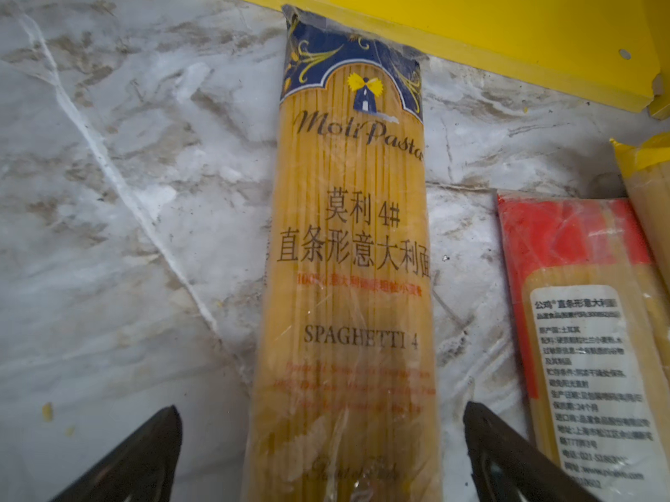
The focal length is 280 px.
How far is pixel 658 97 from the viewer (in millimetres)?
226

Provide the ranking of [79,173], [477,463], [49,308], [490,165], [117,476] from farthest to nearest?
[490,165] → [79,173] → [49,308] → [477,463] → [117,476]

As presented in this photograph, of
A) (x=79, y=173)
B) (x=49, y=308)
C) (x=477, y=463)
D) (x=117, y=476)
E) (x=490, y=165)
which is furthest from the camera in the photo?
(x=490, y=165)

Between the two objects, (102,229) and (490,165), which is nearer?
(102,229)

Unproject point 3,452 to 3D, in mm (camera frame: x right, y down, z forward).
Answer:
(-125, 71, 98)

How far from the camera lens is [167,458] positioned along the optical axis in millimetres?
80

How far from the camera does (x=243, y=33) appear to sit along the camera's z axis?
18.3cm

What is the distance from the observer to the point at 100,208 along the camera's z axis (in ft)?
0.435

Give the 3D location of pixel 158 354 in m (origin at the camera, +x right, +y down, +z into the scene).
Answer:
(-0.077, 0.042, 0.117)

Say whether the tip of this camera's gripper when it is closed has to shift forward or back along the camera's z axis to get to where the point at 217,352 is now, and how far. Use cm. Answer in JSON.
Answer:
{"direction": "forward", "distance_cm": 3.0}

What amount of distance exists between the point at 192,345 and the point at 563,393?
167 mm

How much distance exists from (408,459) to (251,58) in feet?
0.696

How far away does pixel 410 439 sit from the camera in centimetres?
10.0

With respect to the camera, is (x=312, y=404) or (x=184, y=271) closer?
(x=312, y=404)

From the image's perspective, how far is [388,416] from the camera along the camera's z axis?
0.100 metres

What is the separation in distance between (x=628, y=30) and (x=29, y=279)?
0.416m

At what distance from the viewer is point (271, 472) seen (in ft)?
0.301

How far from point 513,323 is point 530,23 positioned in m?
0.212

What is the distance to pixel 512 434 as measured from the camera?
7.8 centimetres

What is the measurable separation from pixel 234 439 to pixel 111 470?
0.193ft

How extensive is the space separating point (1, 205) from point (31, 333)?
0.197ft

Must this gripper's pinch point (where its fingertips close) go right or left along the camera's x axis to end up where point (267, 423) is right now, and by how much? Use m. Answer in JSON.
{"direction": "left", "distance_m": 0.019}

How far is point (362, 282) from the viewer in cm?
11.4

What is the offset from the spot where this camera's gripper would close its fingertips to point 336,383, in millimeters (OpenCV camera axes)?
(5, -10, 9)

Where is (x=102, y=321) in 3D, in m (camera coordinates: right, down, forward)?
(-0.101, 0.029, 0.118)

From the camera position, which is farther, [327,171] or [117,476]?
[327,171]

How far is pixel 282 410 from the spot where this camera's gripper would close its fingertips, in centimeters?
1.5
